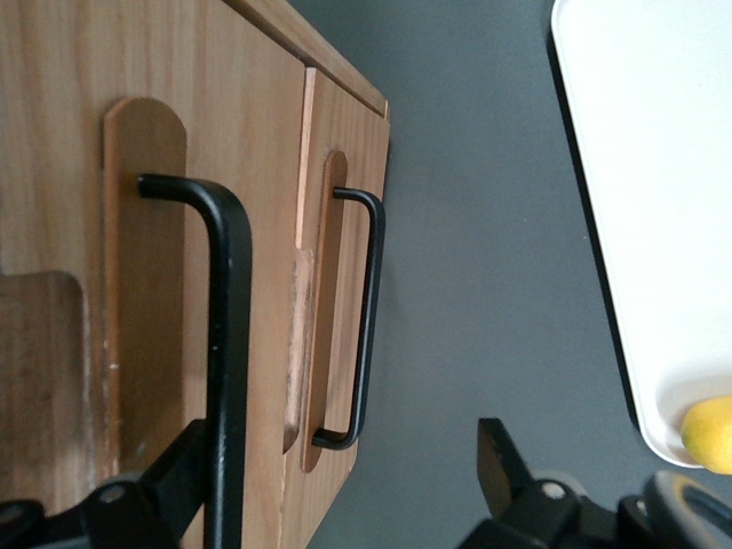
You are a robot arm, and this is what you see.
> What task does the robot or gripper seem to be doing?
It seems to be reaching for a handle on the wooden cabinet, perhaps to open it.
> Please tell me the depth of the spot at pixel (327,270) as seen from the camera.
I'd say 27.6cm.
> The long black bar handle at (229,344) is how far from the camera?
The depth is 12.6cm.
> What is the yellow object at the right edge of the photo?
A lemon
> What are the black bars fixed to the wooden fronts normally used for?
Pulling them open or closed
> Depth comparison between the spot at pixel (174,135) and the spot at pixel (448,153): which is farther?
That's the spot at pixel (448,153).
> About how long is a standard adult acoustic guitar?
A standard acoustic guitar is about one metre long.
